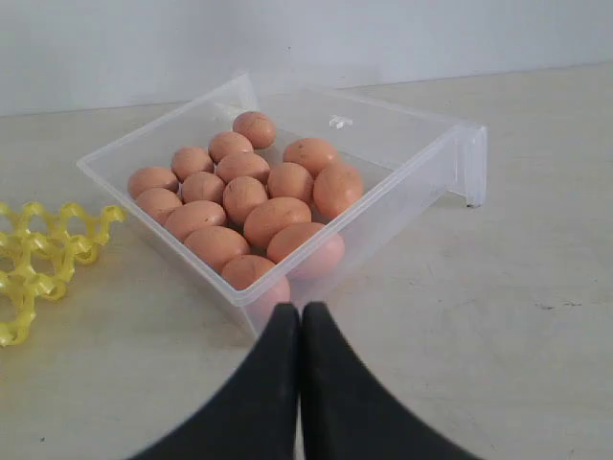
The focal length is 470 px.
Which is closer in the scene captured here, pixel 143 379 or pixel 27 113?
pixel 143 379

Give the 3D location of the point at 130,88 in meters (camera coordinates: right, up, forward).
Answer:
(-0.280, 0.195, 0.763)

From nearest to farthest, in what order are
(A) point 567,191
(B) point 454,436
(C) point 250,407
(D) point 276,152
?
1. (C) point 250,407
2. (B) point 454,436
3. (A) point 567,191
4. (D) point 276,152

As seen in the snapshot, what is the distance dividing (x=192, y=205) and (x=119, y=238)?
10.4 centimetres

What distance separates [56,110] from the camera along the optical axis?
827 millimetres

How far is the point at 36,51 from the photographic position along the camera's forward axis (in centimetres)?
76.0

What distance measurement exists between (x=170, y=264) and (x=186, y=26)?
15.78 inches

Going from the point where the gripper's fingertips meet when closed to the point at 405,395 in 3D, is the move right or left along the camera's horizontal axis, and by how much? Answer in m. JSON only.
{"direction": "right", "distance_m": 0.061}

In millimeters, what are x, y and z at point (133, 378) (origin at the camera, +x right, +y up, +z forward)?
(-120, -117, 333)

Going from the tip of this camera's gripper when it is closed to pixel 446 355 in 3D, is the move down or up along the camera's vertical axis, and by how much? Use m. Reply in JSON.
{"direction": "down", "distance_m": 0.059}

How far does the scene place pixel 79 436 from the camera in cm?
30.5

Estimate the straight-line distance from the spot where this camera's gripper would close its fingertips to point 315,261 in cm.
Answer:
21.6

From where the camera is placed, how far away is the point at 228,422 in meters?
0.069

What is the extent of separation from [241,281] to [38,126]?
0.619m

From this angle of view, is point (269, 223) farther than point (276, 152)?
No

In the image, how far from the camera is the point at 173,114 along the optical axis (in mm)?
549

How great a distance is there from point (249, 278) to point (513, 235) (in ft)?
0.682

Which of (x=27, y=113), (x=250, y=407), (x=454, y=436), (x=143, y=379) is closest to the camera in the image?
(x=250, y=407)

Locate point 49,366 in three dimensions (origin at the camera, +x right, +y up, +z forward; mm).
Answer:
(-191, -117, 356)

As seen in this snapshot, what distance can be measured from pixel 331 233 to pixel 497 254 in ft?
0.435

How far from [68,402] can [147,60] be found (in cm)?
53.9

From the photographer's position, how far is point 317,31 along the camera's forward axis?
2.063 feet

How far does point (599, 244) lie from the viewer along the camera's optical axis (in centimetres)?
34.7

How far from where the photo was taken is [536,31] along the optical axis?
56.4 centimetres

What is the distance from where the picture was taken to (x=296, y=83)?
681mm

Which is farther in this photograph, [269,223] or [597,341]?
[269,223]

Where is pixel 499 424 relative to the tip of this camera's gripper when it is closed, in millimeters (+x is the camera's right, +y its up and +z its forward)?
(107, -85, 141)
